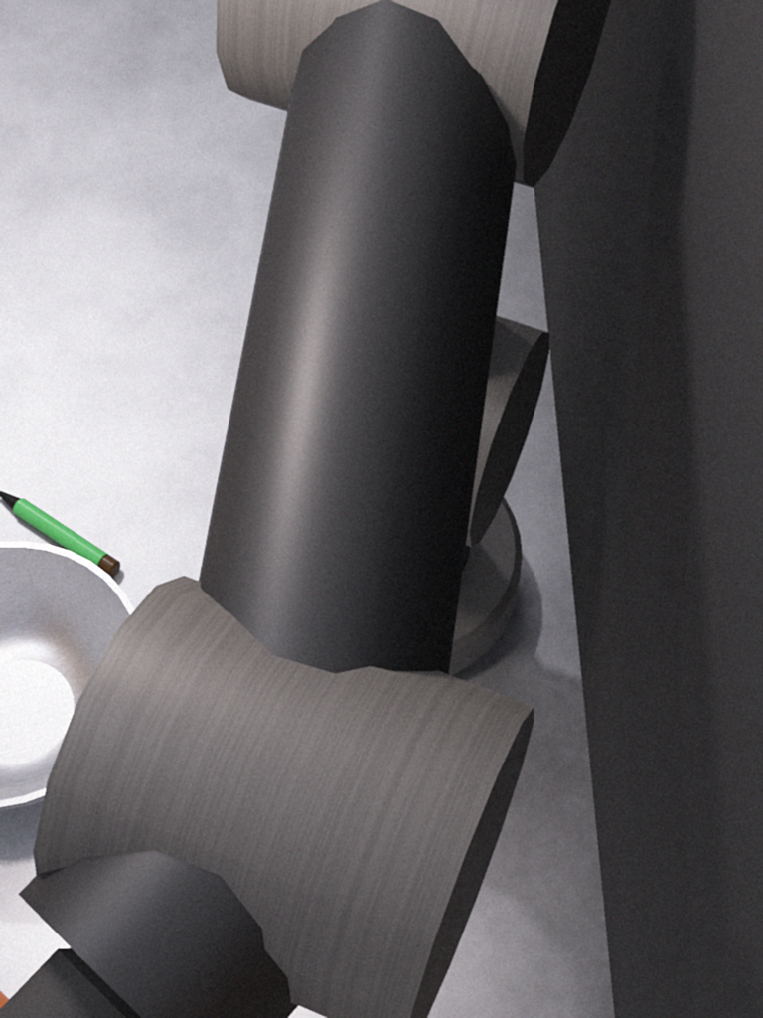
Q: how much farther is the pen at (62, 533) compared to the spot at (265, 715)
Use centimetres. Round it. Return JSON.
A: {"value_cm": 46}
Q: How far away from the viewer does the spot at (349, 342) sit (centimetres)? Round it. Return JSON.
A: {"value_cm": 48}
Q: Work out how far the spot at (752, 331) is from the camera's viewpoint. Use centimetres. Round it. Return JSON.
A: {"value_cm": 47}
Q: Does the spot at (105, 968) appear closer to the camera than the spot at (24, 552) in this picture? Return JSON.
A: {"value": true}
Q: From the camera, how far is the spot at (489, 391) (centimetres)? Round it. Return JSON.
A: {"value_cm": 69}
Q: What distance is there between the spot at (752, 331) and the pen at (62, 533) (centimetres)? Round it. Return JSON.
A: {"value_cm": 51}
Q: Q: distance between the spot at (105, 968) and the spot at (265, 715) (centimetres)? Round it. Return JSON.
A: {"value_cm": 8}
Q: If I'm looking through this camera, how far away is the spot at (97, 825) (centimetres)? Round it. Return JSON.
A: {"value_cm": 44}
